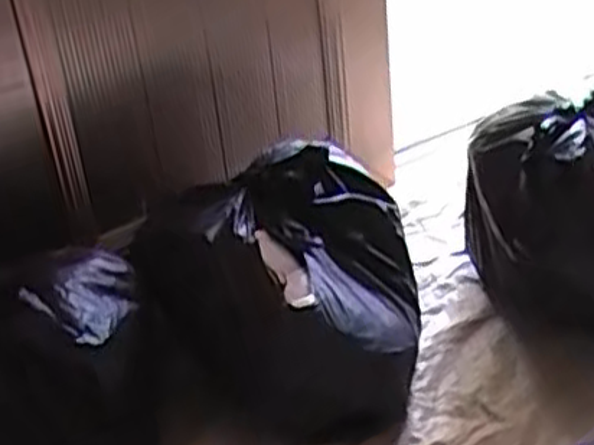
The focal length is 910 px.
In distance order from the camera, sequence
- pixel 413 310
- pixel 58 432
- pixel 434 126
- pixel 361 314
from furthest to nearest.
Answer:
1. pixel 434 126
2. pixel 413 310
3. pixel 361 314
4. pixel 58 432

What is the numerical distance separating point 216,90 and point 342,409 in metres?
0.65

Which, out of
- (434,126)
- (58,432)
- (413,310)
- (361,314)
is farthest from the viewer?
(434,126)

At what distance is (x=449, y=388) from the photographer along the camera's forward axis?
4.078 feet

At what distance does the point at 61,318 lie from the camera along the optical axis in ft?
3.04

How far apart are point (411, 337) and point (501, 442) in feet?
0.58

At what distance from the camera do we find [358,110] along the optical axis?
5.377 ft

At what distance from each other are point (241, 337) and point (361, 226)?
0.25m

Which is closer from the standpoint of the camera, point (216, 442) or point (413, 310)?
point (216, 442)

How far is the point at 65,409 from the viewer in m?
0.97

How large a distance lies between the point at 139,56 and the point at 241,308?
486mm

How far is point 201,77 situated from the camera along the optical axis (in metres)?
1.50

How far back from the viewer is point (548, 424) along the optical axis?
1173 mm

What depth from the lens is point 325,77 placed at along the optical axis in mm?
1593

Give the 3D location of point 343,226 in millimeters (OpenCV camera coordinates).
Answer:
(62, 6, 1206)

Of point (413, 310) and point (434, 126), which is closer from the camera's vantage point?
point (413, 310)

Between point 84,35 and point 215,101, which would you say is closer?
point 84,35

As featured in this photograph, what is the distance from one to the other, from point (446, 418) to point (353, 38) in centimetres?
70.6

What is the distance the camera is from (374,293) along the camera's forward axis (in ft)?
3.97

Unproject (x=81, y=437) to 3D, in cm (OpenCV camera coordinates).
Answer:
(-23.4, 23.3, 99.3)

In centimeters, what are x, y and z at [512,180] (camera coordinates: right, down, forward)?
(29.4, -5.7, 124.1)

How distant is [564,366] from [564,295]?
3.98 inches

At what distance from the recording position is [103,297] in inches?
40.10
